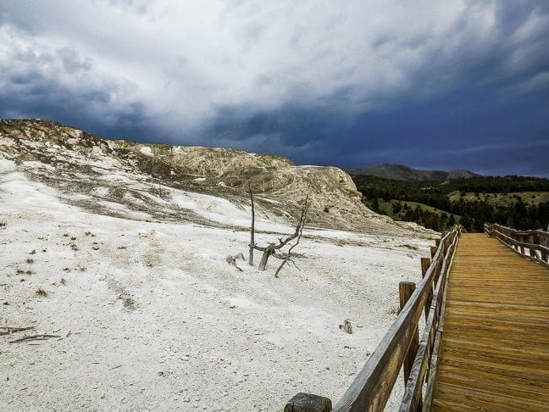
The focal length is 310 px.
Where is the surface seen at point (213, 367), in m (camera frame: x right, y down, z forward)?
(-1.61, 4.23, 8.19)

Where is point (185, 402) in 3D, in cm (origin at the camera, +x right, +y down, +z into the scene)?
(-195, 432, 687)

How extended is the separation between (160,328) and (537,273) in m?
11.9

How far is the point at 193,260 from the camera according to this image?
1686cm

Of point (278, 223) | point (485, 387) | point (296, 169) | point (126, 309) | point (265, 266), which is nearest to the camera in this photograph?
point (485, 387)

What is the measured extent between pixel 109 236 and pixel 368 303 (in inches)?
604

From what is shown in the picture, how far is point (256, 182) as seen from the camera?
64674 millimetres

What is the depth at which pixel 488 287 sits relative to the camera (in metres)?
8.42

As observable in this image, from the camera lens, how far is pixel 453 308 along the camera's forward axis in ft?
22.1

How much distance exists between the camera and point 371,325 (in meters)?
11.5

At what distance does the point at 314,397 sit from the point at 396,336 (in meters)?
1.21

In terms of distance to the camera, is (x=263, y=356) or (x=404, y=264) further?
(x=404, y=264)

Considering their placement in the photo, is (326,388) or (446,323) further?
(326,388)

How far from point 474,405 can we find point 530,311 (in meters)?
4.11

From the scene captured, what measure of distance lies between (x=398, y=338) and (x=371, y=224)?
52.3 meters

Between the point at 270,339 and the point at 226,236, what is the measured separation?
15.4 metres

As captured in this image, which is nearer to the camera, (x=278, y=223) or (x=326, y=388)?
(x=326, y=388)

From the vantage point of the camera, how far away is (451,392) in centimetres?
372

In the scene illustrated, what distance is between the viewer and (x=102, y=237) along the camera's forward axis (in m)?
18.5

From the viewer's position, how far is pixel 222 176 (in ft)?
232

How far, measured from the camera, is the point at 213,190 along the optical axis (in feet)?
177

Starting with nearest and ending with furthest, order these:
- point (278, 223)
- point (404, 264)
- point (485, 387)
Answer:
1. point (485, 387)
2. point (404, 264)
3. point (278, 223)

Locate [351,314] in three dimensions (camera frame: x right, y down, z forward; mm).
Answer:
(2992, 4263, 12379)
